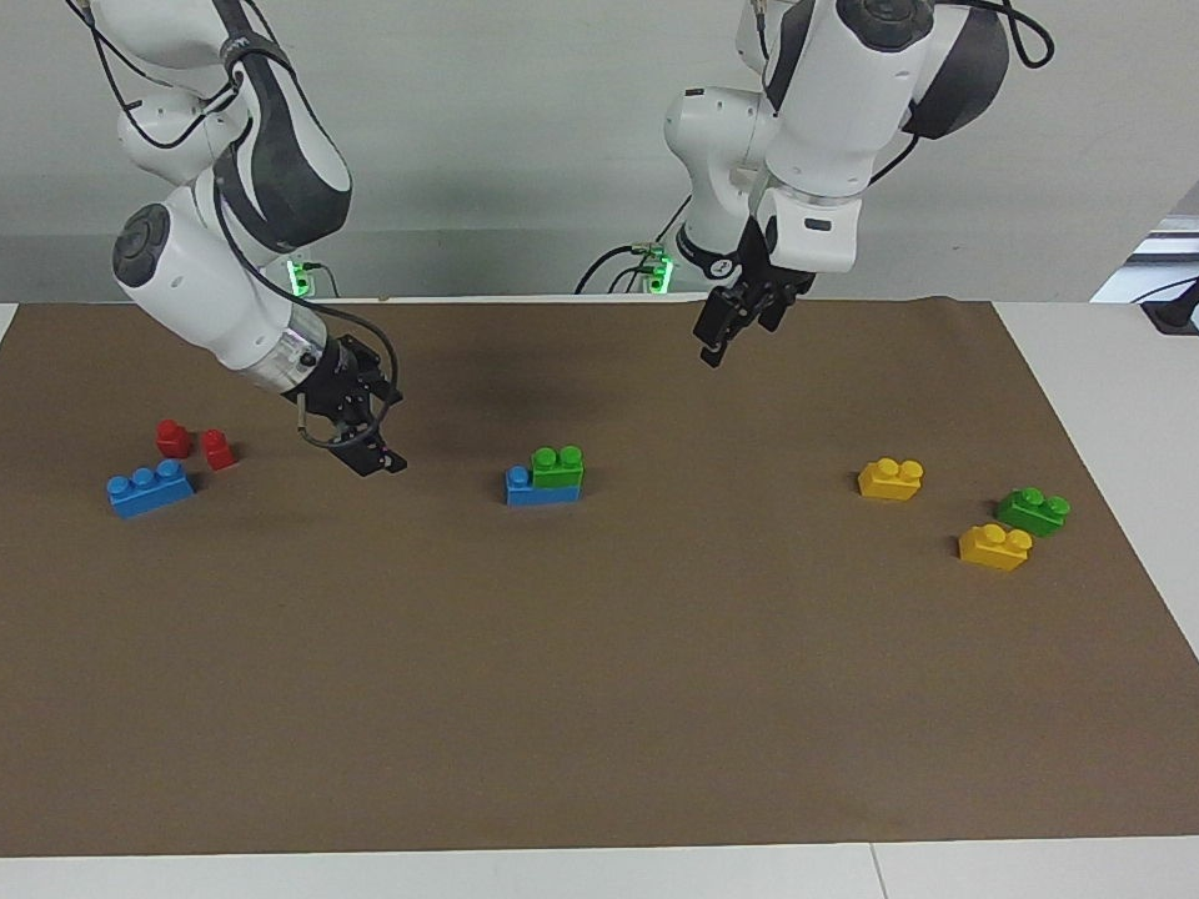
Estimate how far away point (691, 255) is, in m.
1.322
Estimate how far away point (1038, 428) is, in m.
1.115
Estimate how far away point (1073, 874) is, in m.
0.784
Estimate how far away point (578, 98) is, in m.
1.634
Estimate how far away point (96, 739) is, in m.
0.838
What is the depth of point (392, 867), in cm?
77.1
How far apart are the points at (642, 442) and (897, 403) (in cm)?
39.5
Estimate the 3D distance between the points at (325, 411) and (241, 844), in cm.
45.0
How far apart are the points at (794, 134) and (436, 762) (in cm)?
69.8
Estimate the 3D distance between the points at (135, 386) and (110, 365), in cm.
5.9
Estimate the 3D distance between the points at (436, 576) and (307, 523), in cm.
18.6
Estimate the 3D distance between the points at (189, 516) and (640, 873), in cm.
68.3
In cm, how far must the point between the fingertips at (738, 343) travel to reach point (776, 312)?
5.1
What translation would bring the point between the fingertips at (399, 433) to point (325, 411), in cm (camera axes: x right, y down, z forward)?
-5.9, -2.0, -11.1
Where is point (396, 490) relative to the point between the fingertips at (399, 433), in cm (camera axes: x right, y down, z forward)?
-2.4, 7.2, 18.1
